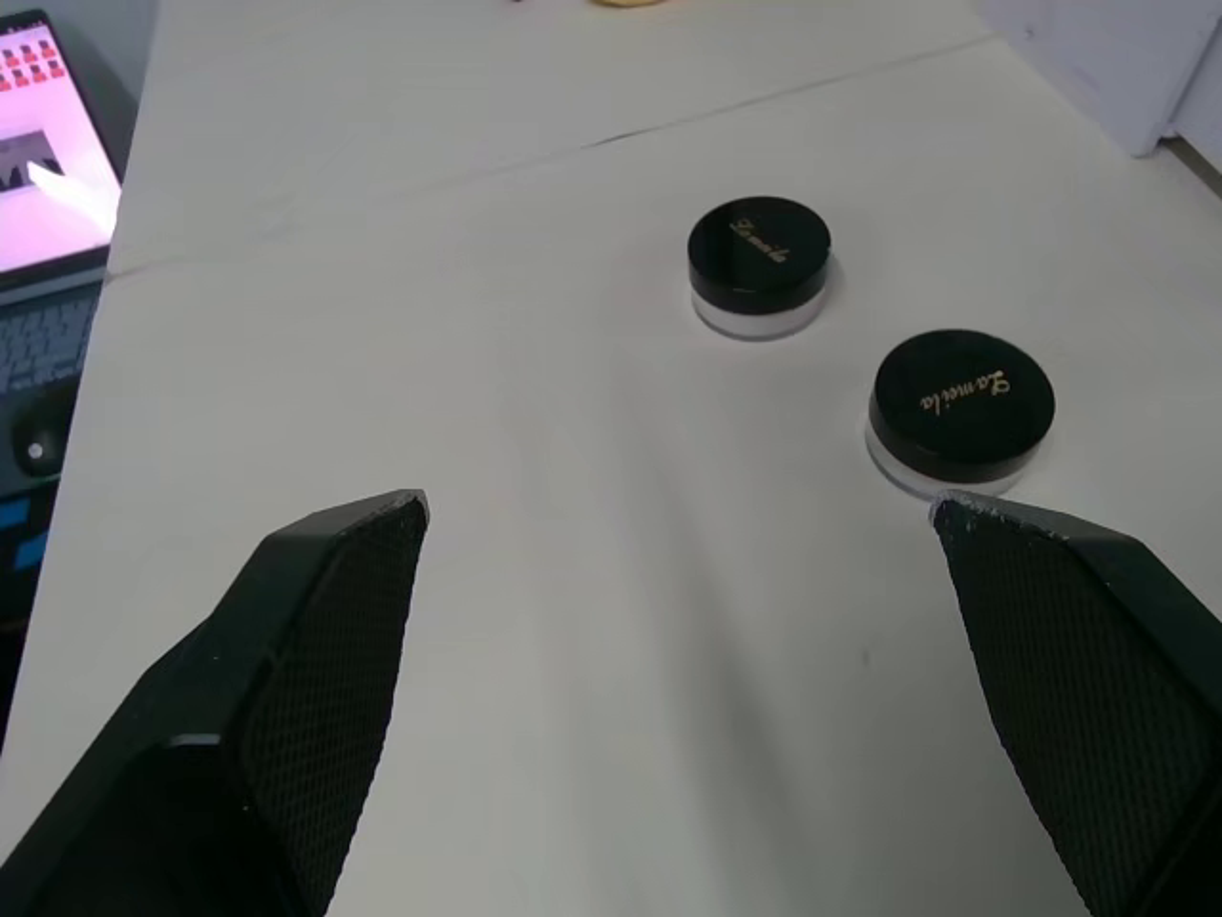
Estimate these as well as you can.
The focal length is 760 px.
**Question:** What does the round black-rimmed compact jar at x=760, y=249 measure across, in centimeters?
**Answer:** Maybe 5.0 cm.

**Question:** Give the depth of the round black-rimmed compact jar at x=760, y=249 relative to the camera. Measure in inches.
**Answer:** About 11.1 in from the camera.

